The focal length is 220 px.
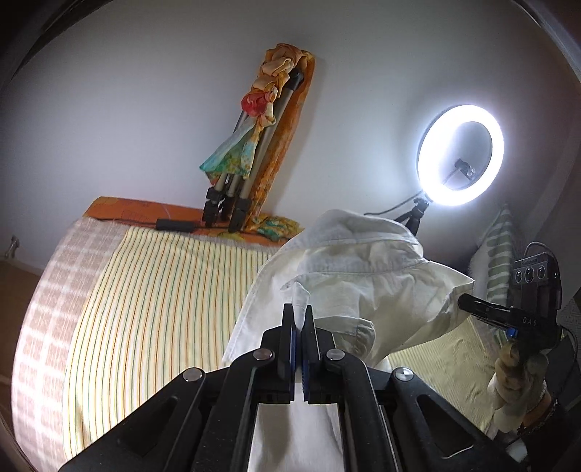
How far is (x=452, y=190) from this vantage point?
1.378ft

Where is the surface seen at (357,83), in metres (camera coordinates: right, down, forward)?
(0.112, -0.289, 0.292)

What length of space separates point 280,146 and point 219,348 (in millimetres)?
302

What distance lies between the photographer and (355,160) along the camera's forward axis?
1.333 ft

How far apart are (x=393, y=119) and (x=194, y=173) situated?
39.1cm

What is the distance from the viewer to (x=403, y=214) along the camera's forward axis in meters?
0.499

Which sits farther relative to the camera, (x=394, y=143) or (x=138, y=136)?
(x=394, y=143)

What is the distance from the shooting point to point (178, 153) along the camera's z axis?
0.326 meters

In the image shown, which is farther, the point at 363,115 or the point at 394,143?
the point at 394,143

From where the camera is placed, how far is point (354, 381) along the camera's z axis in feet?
0.198

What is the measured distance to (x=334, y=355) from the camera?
74 mm

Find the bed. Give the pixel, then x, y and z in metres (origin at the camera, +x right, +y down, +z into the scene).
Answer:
(163,290), at (-0.167, 0.051, 0.252)

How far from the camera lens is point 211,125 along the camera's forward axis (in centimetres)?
30.6

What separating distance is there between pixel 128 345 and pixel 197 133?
1.074ft

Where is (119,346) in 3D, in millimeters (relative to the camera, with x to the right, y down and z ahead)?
(-190, 105, 172)

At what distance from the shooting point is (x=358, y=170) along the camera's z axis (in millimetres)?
423

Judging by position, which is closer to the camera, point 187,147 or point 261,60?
point 261,60

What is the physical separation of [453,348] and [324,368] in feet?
1.704
